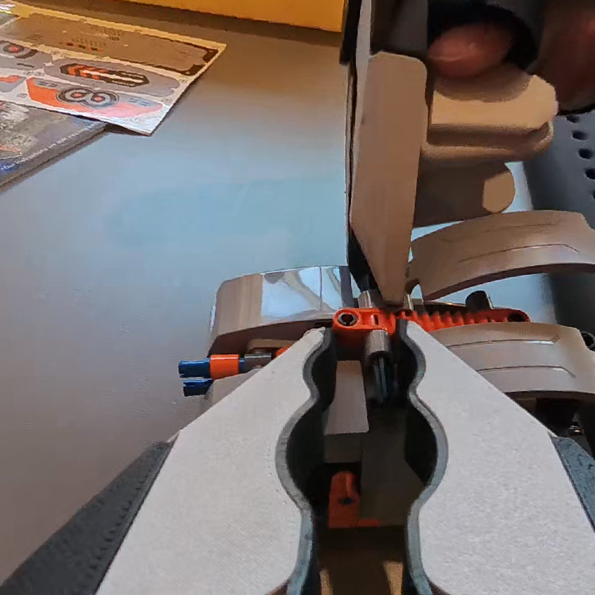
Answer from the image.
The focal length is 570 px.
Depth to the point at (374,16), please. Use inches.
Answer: 6.3
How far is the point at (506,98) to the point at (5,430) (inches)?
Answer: 7.6
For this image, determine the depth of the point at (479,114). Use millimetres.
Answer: 164
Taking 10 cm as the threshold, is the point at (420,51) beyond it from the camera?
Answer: yes
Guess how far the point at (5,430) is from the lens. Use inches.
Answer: 7.9
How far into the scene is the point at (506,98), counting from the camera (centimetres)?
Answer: 16.8
